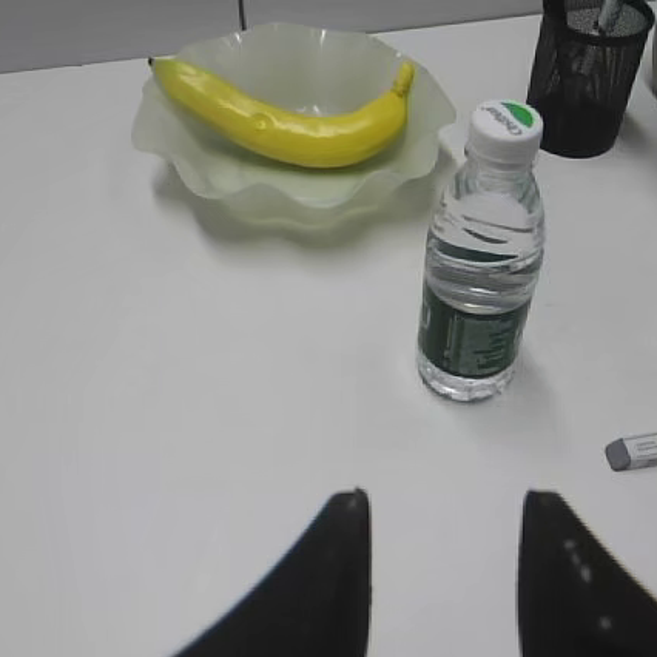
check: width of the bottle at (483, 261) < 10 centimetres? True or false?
True
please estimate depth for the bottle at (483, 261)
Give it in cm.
35.2
